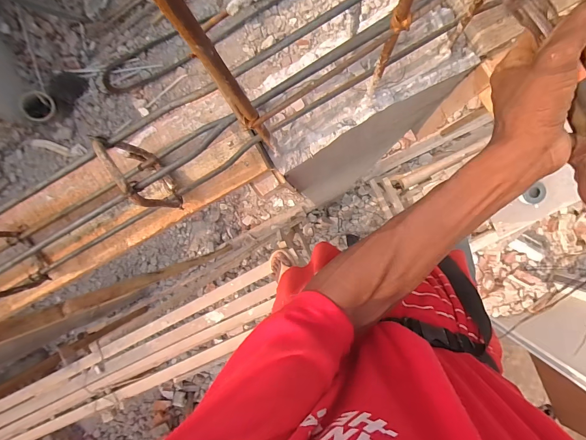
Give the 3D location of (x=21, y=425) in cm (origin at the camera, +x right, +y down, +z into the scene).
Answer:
(-137.4, 103.7, 158.7)

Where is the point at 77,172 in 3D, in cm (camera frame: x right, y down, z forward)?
(-27.2, -6.0, 39.5)

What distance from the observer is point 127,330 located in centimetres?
156.4

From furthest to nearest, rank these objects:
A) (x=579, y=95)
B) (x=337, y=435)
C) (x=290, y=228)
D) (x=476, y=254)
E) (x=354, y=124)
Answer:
1. (x=476, y=254)
2. (x=290, y=228)
3. (x=354, y=124)
4. (x=579, y=95)
5. (x=337, y=435)

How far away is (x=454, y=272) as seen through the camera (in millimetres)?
465

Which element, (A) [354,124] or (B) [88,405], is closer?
(A) [354,124]

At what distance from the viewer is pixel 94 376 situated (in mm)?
1461

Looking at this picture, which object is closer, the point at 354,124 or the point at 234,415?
the point at 234,415

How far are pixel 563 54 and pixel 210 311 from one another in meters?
1.382

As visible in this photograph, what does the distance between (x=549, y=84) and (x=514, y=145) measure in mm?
46

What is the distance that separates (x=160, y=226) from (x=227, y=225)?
8.343 feet

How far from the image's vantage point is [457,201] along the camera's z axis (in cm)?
27.4

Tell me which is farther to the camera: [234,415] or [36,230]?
[36,230]

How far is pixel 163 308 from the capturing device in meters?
1.652

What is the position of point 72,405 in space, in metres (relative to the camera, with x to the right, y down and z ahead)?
(-1.054, 0.884, 1.503)

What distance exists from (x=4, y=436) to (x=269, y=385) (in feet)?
7.224

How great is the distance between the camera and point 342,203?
8.857 ft

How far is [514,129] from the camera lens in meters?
0.248

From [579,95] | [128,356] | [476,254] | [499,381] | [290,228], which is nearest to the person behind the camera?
[579,95]

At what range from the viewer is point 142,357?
143.5 centimetres

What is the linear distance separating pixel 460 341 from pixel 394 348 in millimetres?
101

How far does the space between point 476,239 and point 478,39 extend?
1.056 metres

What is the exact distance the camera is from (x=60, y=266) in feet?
1.278
